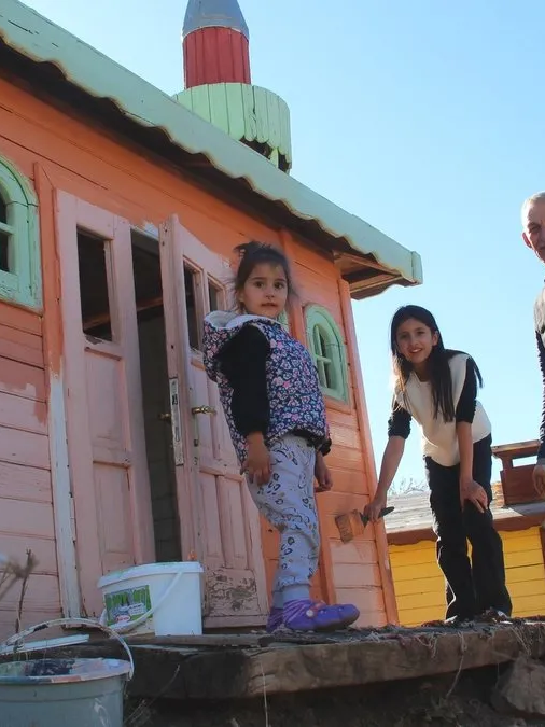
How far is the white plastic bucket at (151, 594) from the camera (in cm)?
400.4
